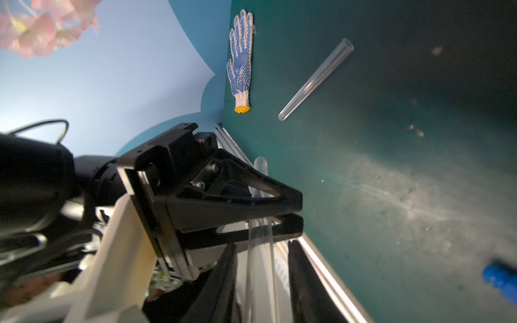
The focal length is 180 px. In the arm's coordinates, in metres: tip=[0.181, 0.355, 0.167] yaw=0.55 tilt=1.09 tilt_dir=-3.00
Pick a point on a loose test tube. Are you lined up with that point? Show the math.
Loose test tube: at (315, 79)
Where the gripper would land if lowered vertically: (403, 200)
Error right in the picture: about -0.109 m
Error up in the picture: about 0.127 m
Picture right, in the arm's axes = (cos(yaw), sin(yaw)) = (cos(0.55), sin(0.55)) = (0.853, 0.523)
Picture up, in the arm's axes = (-sin(yaw), cos(yaw)) = (-0.523, 0.853)
Move = error right * picture right + error up * picture up = -0.109 * (0.853, 0.523) + 0.127 * (-0.523, 0.853) = (-0.159, 0.051) m
Target = tip + move = (0.181, 0.355) + (-0.159, 0.051) = (0.022, 0.406) m
Distance to move = sqrt((-0.159)^2 + 0.051^2) = 0.167 m
Lined up (within 0.02 m)? 0.167 >= 0.02, so no
